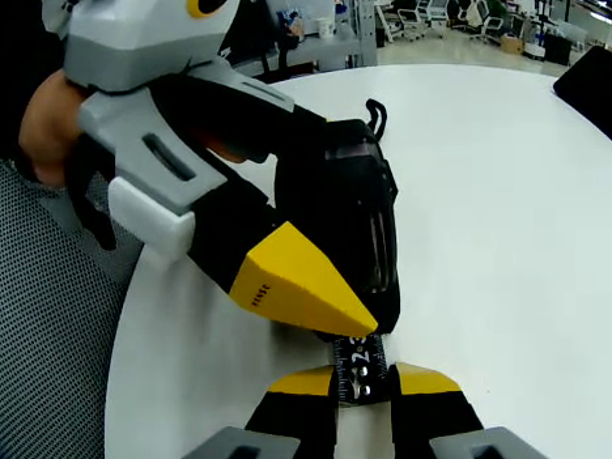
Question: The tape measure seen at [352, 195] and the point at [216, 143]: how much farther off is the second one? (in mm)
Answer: 53

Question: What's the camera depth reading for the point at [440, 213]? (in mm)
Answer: 173

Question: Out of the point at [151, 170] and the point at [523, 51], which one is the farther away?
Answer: point at [523, 51]

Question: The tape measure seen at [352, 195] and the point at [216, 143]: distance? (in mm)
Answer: 92

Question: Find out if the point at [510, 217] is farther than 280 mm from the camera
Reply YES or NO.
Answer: NO.

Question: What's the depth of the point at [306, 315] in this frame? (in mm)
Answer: 89

